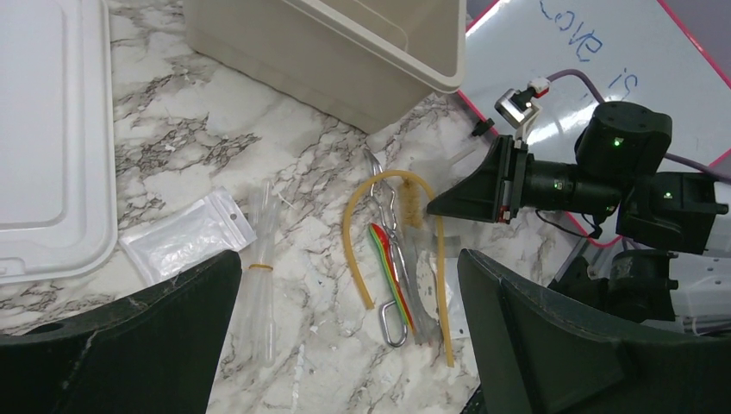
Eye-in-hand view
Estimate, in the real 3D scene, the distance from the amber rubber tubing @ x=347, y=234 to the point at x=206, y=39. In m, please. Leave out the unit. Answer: 0.250
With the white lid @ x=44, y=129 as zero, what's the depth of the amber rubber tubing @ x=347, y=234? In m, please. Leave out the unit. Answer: 0.121
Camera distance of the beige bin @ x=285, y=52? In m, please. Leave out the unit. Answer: 0.368
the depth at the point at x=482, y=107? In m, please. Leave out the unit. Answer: 0.591
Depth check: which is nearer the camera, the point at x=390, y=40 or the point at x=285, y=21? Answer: point at x=285, y=21
